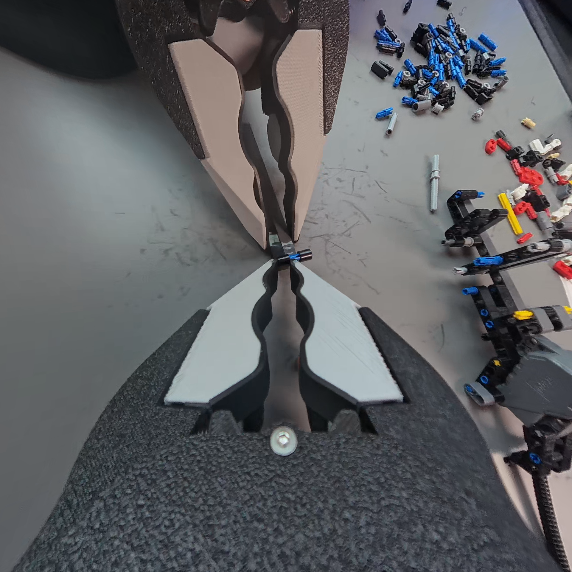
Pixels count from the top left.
Question: How much farther away does the surface at (427, 155) sit than the beam at (288, 247)?
a. 0.051 meters
b. 0.099 meters
Answer: a.

Question: For this image, determine the depth of the surface at (216, 9).
a. 0.050 meters
b. 0.174 meters
c. 0.326 meters
d. 0.093 meters
Answer: d.

Question: Which sits further from the lens, the surface at (84, 385) or the surface at (37, 18)?
a. the surface at (84, 385)
b. the surface at (37, 18)
Answer: b.

Question: which of the surface at (231, 64) and the surface at (487, 417) does the camera see from farther away
a. the surface at (487, 417)
b. the surface at (231, 64)
Answer: a.

Question: What's the depth to the surface at (454, 81)?
a. 0.519 meters
b. 0.123 meters
c. 0.252 meters
d. 0.060 meters
Answer: c.

